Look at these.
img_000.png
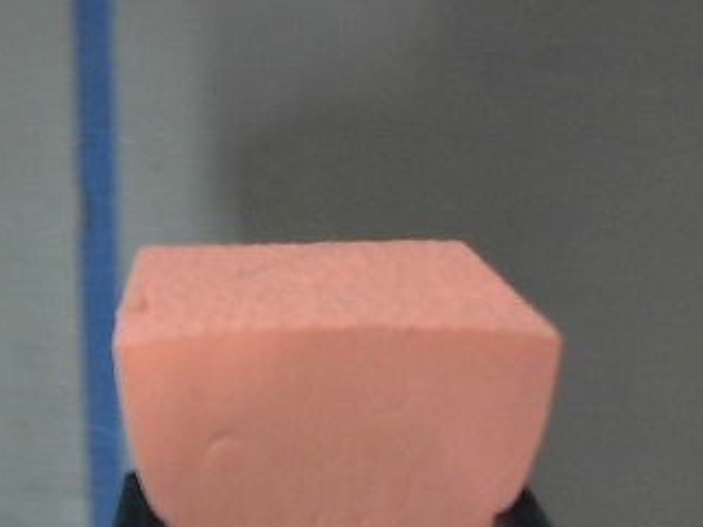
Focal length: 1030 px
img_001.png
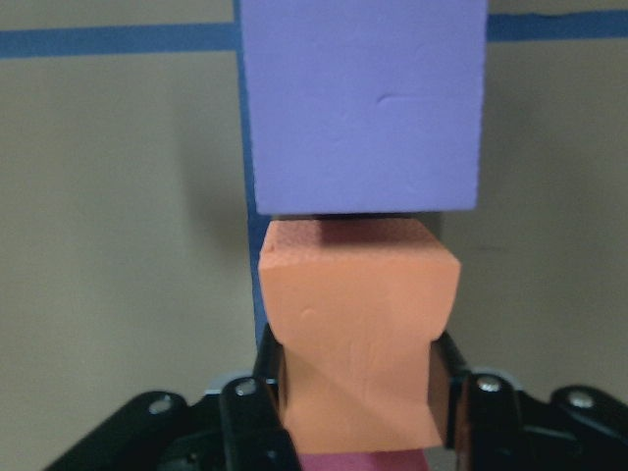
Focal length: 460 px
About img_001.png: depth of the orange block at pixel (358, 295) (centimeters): 13.4
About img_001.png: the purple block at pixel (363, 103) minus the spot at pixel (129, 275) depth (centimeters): -8.0
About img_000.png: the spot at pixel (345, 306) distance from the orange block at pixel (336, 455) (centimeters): 2.1
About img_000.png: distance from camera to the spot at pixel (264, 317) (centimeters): 13.9
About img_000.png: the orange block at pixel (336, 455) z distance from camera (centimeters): 13.8
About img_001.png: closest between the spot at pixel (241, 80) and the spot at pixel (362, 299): spot at pixel (362, 299)
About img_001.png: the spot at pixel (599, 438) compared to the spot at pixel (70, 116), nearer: spot at pixel (599, 438)
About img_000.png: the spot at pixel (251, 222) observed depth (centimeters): 27.0
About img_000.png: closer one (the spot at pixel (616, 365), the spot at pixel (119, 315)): spot at pixel (119, 315)
